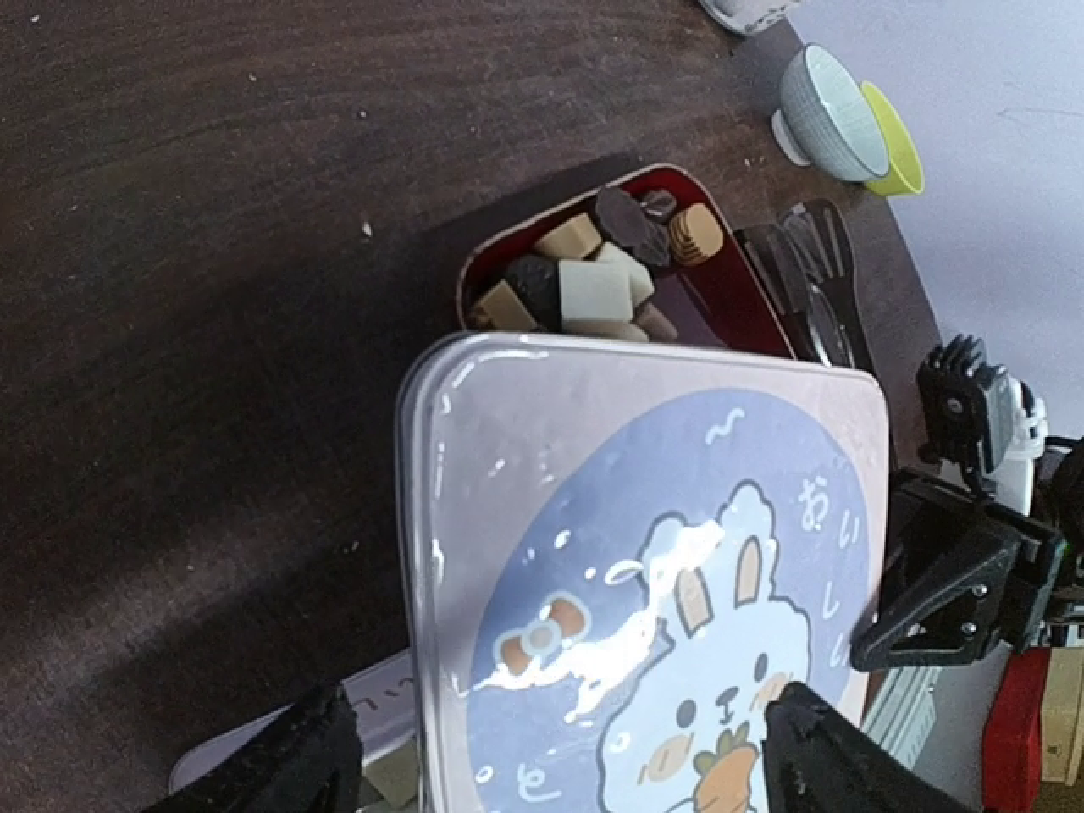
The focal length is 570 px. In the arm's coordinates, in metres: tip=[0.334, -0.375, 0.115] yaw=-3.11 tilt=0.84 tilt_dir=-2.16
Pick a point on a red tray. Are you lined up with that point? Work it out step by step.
Red tray: pixel (717, 305)
Going straight down, the gripper lands at: (495, 688)
Gap right in the picture ≈ 0.159 m
Gap up in the picture ≈ 0.157 m
Picture right, in the arm's axes = (cos(yaw), sin(yaw)) = (cos(-3.11), sin(-3.11)) = (-1.000, -0.032)
Picture up, in the arm's axes = (-sin(yaw), cos(yaw)) = (0.032, -1.000)
Move = gap right × picture right + gap up × picture up = 0.159 × (-1.000, -0.032) + 0.157 × (0.032, -1.000) = (-0.154, -0.162) m
Target = tip + move = (0.334, -0.375) + (-0.154, -0.162) = (0.180, -0.537) m
Length of the move = √((-0.154)² + (-0.162)²) = 0.224 m
Lined up (within 0.02 m)? 0.224 ≥ 0.02, so no
